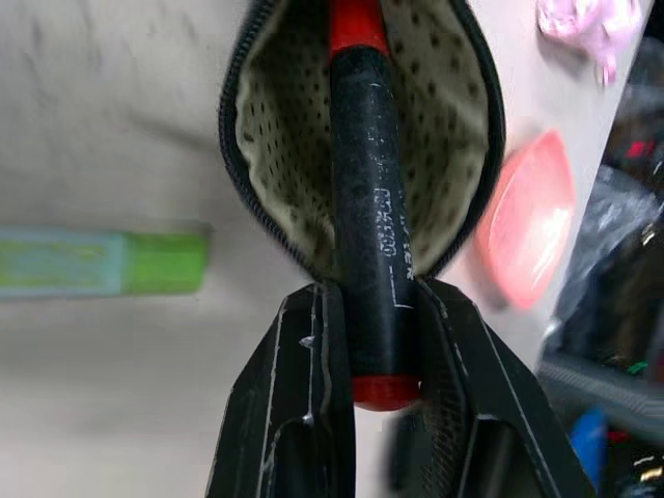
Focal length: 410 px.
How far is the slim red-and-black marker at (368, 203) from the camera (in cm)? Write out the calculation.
Physical size ~ 1.7 cm
Edges: (335, 207), (403, 200)
Size in pixels = sqrt((403 - 335)**2 + (207 - 200)**2) = 68 px
Distance from the camera = focal length * physical size / size in pixels = 410 * 1.7 / 68 = 10.2 cm
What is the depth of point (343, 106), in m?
0.112
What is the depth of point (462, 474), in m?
0.061
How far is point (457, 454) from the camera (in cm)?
6.1
